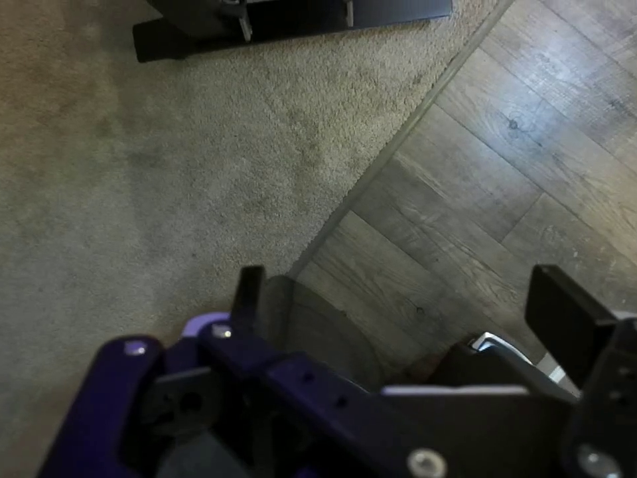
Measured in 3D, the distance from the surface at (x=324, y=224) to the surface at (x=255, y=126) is 27.4 cm.
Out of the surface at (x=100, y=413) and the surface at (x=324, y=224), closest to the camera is the surface at (x=100, y=413).
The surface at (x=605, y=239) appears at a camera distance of 113.4 cm.
